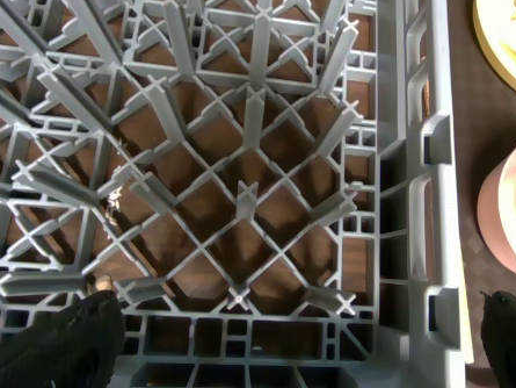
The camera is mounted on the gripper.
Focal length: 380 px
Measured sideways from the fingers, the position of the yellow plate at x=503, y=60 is 7.0 inches right.
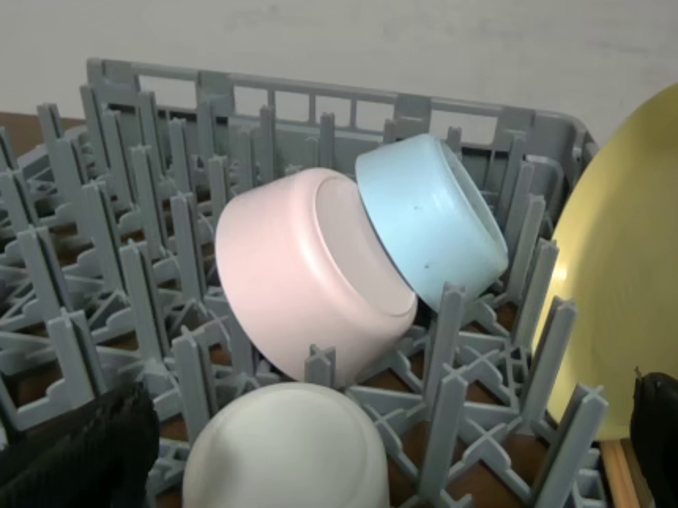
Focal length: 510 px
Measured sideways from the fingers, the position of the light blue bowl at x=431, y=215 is 0.9 inches right.
